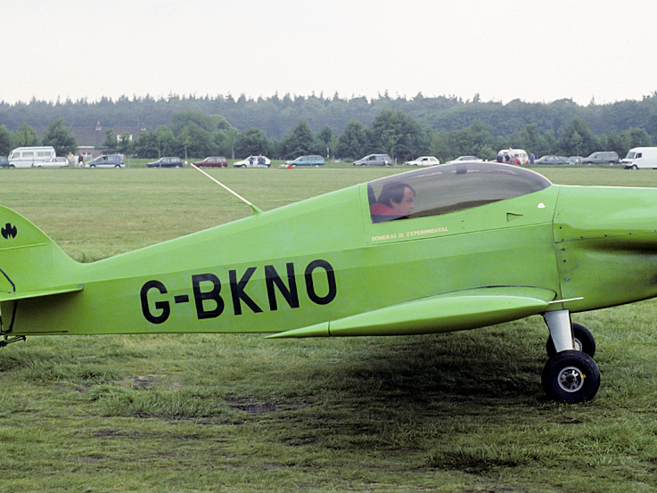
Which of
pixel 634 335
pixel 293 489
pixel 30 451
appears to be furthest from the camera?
pixel 634 335

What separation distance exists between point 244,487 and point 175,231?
1609 cm

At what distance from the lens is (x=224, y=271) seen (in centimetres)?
637

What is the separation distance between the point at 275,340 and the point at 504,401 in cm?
334

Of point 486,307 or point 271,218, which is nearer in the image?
point 486,307

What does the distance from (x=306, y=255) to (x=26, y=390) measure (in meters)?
3.10

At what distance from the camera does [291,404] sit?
6535mm

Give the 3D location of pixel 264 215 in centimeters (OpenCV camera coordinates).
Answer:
(-60, -30, 669)

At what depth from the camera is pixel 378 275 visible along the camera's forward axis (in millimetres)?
6202

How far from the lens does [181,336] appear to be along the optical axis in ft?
29.7

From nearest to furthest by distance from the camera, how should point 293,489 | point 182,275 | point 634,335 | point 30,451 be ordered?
1. point 293,489
2. point 30,451
3. point 182,275
4. point 634,335

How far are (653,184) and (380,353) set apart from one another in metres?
30.1

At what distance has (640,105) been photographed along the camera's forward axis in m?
76.2

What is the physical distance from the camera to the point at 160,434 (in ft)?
19.1

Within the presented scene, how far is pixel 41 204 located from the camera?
2973cm

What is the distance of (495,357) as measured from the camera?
774 cm

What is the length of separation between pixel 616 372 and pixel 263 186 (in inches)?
1294

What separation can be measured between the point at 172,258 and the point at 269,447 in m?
2.05

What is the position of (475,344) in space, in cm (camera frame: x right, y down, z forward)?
(175, 116, 832)

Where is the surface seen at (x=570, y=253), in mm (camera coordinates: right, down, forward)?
(2122, 64, 6090)

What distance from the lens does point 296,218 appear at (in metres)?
6.50

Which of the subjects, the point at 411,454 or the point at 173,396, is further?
the point at 173,396
